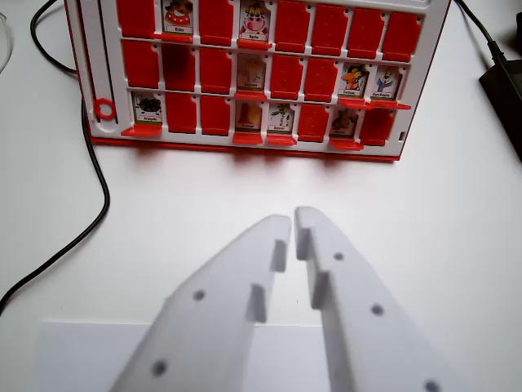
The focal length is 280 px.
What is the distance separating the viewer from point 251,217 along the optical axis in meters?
0.27

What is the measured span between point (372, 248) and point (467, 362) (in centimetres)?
12.4

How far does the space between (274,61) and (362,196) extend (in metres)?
0.16

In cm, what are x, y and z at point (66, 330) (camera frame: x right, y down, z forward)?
(-15.8, 11.4, 22.5)

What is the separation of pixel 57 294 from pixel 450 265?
1.165 feet

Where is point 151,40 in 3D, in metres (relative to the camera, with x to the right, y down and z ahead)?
(-0.093, -0.122, 0.235)

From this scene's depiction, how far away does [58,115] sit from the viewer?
0.938 feet

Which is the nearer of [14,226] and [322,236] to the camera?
[322,236]

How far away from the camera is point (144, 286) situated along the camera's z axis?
0.796ft

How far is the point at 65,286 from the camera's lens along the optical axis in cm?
23.6

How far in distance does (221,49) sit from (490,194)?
0.32 m

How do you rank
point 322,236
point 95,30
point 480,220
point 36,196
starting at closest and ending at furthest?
point 322,236
point 95,30
point 36,196
point 480,220

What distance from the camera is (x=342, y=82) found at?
26.6 cm

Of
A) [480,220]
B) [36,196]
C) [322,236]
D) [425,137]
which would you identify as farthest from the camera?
[425,137]

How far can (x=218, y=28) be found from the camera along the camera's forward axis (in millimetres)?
233

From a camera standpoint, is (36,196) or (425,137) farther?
(425,137)

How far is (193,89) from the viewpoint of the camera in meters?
0.26

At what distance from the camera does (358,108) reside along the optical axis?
248 mm

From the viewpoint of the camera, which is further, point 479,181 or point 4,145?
point 479,181

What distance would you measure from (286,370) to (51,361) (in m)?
0.18

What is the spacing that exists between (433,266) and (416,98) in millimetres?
162

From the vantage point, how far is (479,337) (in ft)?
0.83

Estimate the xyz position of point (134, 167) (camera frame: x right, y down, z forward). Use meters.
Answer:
(-0.127, -0.020, 0.277)
